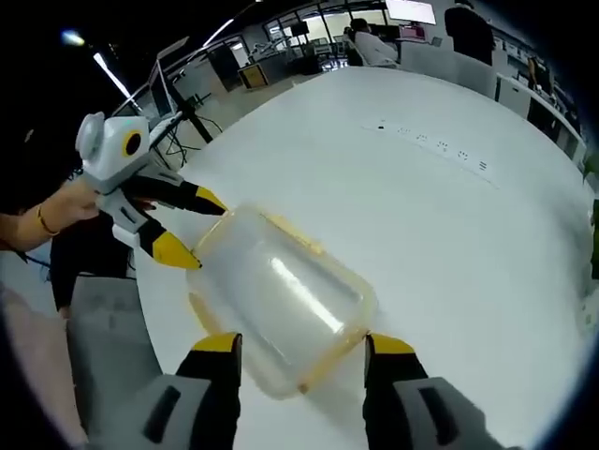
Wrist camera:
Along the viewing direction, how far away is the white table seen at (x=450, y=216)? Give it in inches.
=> 7.8
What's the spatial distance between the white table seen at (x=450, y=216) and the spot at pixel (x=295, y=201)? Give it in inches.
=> 8.6
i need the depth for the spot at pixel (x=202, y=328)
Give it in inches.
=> 8.9
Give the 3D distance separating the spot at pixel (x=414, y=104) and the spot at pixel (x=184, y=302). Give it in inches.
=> 25.6
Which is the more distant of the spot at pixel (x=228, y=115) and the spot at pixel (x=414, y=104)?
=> spot at pixel (x=228, y=115)
